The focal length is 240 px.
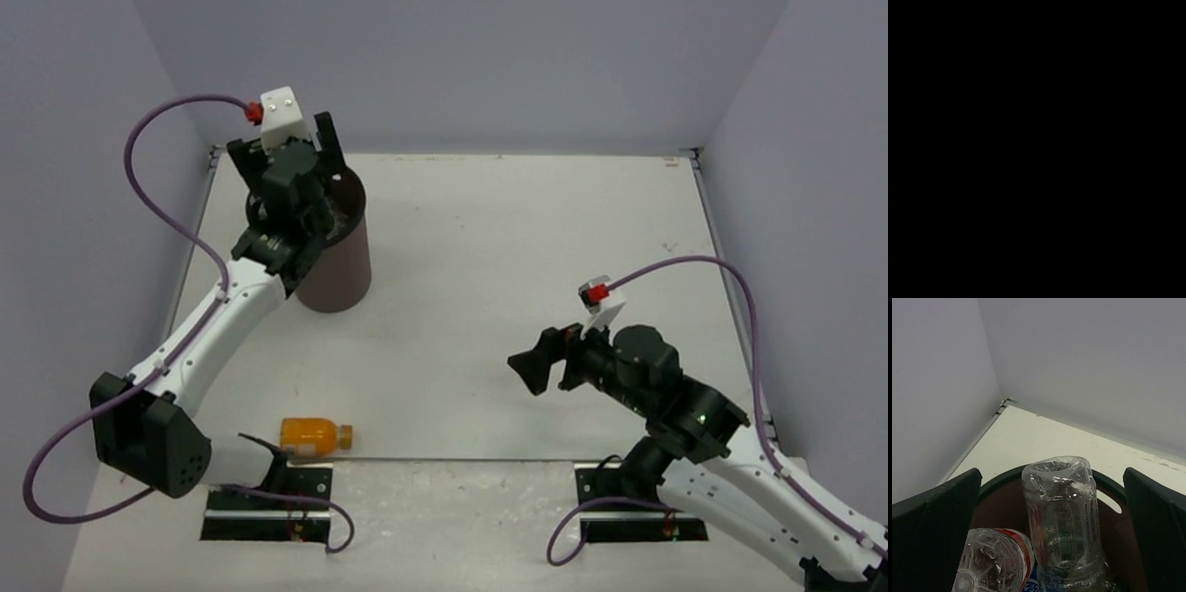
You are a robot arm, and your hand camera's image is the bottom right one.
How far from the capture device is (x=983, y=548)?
0.501ft

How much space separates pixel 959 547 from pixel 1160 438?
51.4 cm

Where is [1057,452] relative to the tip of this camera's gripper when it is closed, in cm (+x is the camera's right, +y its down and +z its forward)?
(3.8, -0.8, 40.9)

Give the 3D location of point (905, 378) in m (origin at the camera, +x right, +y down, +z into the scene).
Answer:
(-0.225, -0.112, 0.425)

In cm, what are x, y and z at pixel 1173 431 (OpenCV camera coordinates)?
(29.2, -3.0, 49.1)

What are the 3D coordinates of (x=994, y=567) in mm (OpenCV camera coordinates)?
(-28, 77, 152)

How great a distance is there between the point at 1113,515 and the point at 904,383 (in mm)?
398

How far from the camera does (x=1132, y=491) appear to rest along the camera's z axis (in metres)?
0.134

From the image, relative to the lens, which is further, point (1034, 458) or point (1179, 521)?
point (1034, 458)

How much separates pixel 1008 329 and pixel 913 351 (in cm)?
19.8

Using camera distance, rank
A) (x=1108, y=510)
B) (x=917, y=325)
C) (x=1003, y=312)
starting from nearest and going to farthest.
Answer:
(x=1108, y=510) → (x=917, y=325) → (x=1003, y=312)

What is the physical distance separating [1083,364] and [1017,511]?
338 mm

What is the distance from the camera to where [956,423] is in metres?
0.572

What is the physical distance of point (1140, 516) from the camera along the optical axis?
120mm

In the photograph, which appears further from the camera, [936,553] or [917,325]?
[917,325]

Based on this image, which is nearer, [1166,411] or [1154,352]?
[1154,352]

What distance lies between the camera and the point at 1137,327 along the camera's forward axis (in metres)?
0.380

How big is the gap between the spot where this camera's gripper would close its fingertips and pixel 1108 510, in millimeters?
153

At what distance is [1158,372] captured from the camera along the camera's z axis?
16.40 inches

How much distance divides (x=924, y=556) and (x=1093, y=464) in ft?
1.529

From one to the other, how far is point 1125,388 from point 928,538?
0.465 meters

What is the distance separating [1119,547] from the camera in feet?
0.866

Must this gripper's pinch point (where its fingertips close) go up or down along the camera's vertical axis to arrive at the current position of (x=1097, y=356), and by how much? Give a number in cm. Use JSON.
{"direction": "up", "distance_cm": 19.8}

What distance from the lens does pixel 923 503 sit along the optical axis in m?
0.096

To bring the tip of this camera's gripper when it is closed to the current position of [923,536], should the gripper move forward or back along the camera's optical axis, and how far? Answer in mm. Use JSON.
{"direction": "back", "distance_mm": 55}

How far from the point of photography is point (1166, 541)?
0.091 metres

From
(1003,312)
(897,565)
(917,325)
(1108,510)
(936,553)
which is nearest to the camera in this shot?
(897,565)
